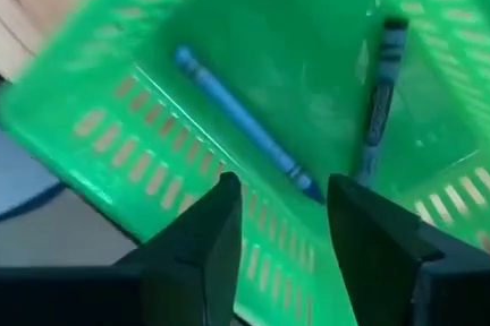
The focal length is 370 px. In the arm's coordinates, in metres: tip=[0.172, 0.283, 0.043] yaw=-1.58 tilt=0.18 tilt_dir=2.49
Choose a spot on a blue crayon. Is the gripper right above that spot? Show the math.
Blue crayon: at (248, 133)
Going straight down, the gripper lands at: (294, 112)
Gap right in the picture ~ -0.018 m
Gap up in the picture ~ -0.008 m
Picture right, in the arm's axes = (cos(yaw), sin(yaw)) = (cos(-1.58), sin(-1.58)) = (-0.009, -1.000)
Picture up, in the arm's axes = (-sin(yaw), cos(yaw)) = (1.000, -0.009)
Move = gap right * picture right + gap up * picture up = -0.018 * (-0.009, -1.000) + (-0.008) * (1.000, -0.009) = (-0.008, 0.018) m
New position = tip + move = (0.172, 0.283) + (-0.008, 0.018) = (0.164, 0.301) m
Distance to move = sqrt((-0.008)**2 + 0.018**2) = 0.01970 m
Lined up (within 0.02 m)? 0.01970 < 0.02, so yes
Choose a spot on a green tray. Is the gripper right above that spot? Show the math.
Green tray: at (226, 59)
Going straight down, the gripper lands at: (294, 112)
Gap right in the picture ~ -0.027 m
Gap up in the picture ~ 0.023 m
Picture right, in the arm's axes = (cos(yaw), sin(yaw)) = (cos(-1.58), sin(-1.58)) = (-0.009, -1.000)
Picture up, in the arm's axes = (-sin(yaw), cos(yaw)) = (1.000, -0.009)
Move = gap right * picture right + gap up * picture up = -0.027 * (-0.009, -1.000) + 0.023 * (1.000, -0.009) = (0.023, 0.027) m
New position = tip + move = (0.172, 0.283) + (0.023, 0.027) = (0.195, 0.310) m
Distance to move = sqrt(0.023**2 + 0.027**2) = 0.035 m
Lined up (within 0.02 m)? 0.035 >= 0.02, so no
